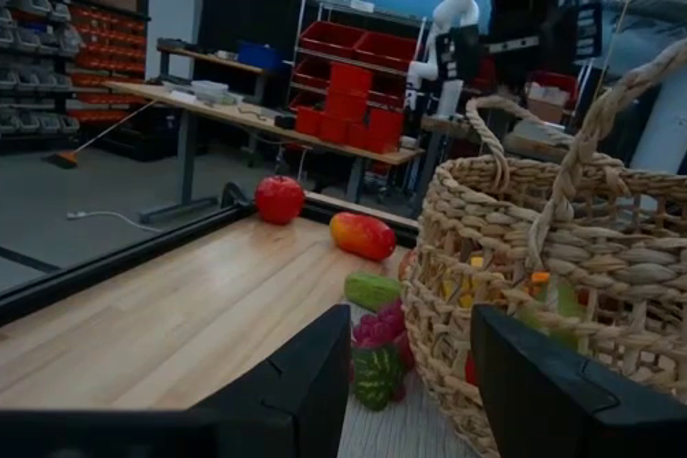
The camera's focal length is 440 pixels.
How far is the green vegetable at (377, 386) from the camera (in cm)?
34.9
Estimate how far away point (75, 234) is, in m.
2.33
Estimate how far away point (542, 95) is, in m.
2.71
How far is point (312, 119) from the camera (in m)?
2.21
